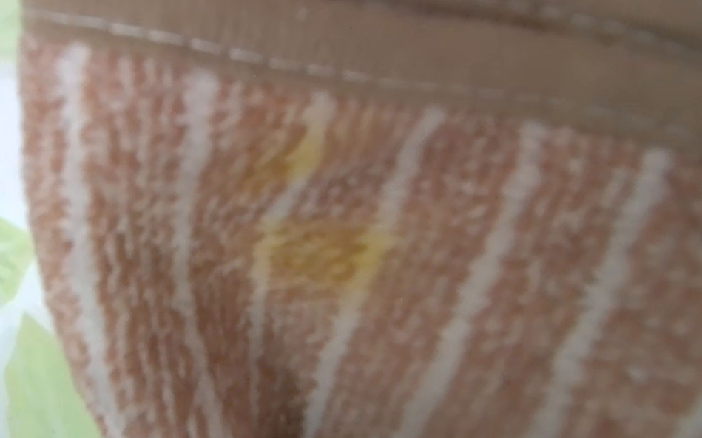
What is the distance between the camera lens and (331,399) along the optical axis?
0.09 m

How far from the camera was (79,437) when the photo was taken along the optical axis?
0.11 m

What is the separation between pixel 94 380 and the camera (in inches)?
3.08

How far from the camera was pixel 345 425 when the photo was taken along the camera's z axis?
0.286 feet

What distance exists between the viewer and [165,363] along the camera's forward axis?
7.8 cm

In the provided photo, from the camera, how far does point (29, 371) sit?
10.4 cm
